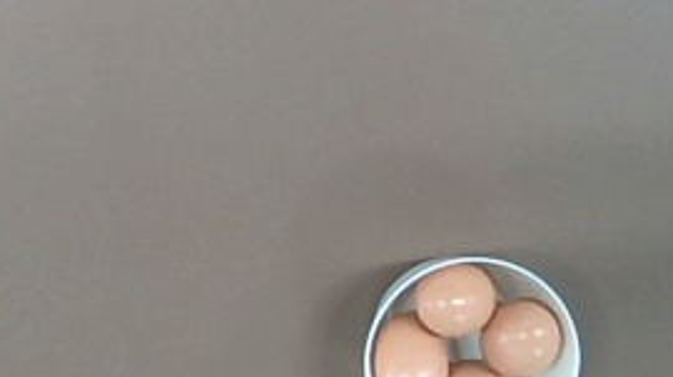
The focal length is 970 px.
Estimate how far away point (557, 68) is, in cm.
55.4
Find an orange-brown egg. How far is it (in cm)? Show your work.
Location: (412, 365)
Edges: (375, 364), (449, 364)
Apparent span = 449 - 375 = 74 px
Real span ≈ 4.0 cm
Distance from the camera = focal length · real span / apparent span = 970 · 4.0 / 74 = 52.4 cm
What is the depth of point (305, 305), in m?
0.57
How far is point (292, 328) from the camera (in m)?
0.57
